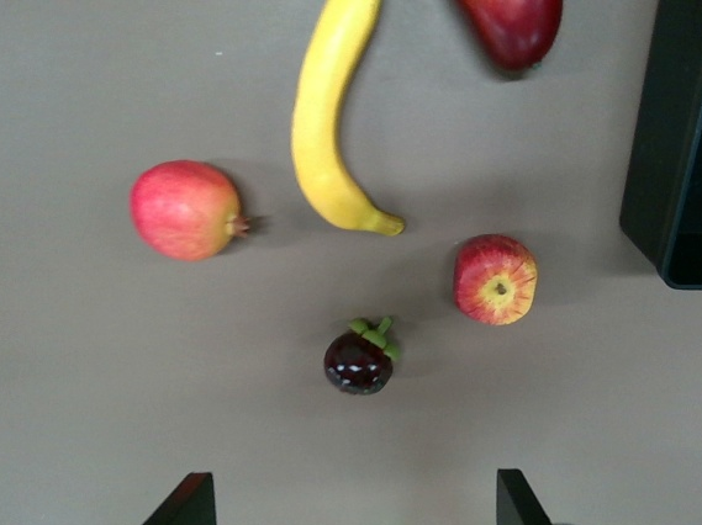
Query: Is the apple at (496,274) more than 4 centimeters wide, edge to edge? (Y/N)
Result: Y
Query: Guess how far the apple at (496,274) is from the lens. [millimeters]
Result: about 359 millimeters
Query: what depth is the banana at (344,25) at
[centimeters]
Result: about 31.7 centimeters
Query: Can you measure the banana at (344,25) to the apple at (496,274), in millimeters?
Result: about 202 millimeters
